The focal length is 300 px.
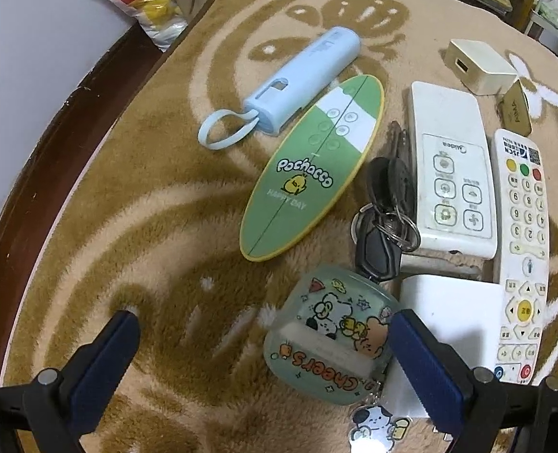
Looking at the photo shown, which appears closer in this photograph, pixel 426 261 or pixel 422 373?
pixel 422 373

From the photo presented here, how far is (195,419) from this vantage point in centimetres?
12.9

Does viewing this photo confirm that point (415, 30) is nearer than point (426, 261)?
No

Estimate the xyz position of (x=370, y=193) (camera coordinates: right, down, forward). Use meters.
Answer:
(0.043, -0.015, 0.135)

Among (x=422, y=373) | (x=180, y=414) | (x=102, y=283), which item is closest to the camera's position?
(x=422, y=373)

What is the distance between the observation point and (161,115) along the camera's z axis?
0.204m

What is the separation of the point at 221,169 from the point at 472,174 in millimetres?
150

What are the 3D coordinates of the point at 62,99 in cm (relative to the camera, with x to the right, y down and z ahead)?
(-68.6, -41.1, 69.3)

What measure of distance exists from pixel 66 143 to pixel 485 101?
3.428ft

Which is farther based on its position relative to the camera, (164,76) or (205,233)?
(164,76)

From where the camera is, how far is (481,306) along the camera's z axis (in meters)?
0.107

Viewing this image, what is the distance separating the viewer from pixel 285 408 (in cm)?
12.5

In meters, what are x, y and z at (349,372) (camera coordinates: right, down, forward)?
(0.029, 0.059, 0.108)

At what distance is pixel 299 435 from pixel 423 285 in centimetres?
9.2

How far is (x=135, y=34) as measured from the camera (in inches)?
31.96

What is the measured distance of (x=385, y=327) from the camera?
112 millimetres

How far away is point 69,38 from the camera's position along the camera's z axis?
0.585 metres

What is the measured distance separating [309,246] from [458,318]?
3.23 inches

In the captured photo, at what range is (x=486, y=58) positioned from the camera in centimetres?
15.8

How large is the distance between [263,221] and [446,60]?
0.640 feet

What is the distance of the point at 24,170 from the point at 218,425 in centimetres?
95.1

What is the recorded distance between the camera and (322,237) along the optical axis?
0.152 m

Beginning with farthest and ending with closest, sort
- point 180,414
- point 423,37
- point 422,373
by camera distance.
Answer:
point 423,37 → point 180,414 → point 422,373
